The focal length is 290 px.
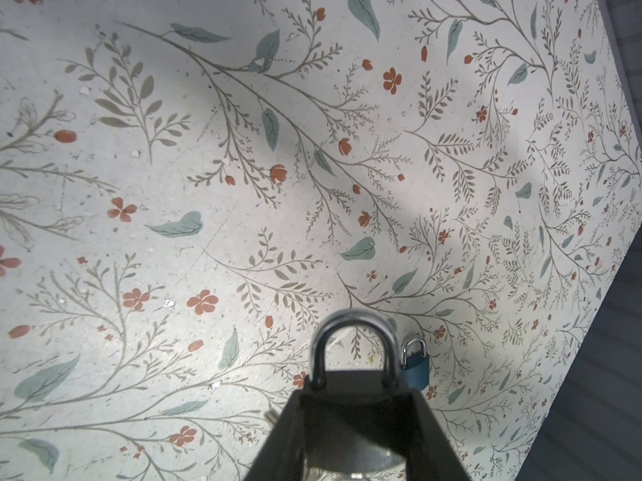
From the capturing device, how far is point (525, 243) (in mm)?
336

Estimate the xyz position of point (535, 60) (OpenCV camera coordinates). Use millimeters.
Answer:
(218, -171, 268)

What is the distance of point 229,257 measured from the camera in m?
0.198

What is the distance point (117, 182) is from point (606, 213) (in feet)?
2.028

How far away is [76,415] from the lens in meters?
0.186

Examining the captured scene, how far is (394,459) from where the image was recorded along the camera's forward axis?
0.088m

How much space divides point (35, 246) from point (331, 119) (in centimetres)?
17.5

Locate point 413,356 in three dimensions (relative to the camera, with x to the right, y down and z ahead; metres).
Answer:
(0.098, 0.114, 0.292)

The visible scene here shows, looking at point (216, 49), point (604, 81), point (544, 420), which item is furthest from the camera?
point (544, 420)

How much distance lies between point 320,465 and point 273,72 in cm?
18.9

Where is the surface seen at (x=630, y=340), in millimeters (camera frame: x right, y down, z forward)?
(586, 178, 475)

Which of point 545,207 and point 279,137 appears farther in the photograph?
point 545,207

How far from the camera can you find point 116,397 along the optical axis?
192 mm

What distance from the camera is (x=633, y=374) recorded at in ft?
1.500

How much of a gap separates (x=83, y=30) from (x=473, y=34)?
0.867 feet

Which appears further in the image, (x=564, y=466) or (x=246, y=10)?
(x=564, y=466)

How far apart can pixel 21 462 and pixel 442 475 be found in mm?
238

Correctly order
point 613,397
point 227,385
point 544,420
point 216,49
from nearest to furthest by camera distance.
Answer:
point 216,49 → point 227,385 → point 613,397 → point 544,420

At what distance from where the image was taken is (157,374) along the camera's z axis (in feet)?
0.650

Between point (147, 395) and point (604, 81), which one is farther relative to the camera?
point (604, 81)

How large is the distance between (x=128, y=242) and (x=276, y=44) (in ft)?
0.453

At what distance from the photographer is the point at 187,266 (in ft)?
0.622

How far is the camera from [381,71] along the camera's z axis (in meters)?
0.208
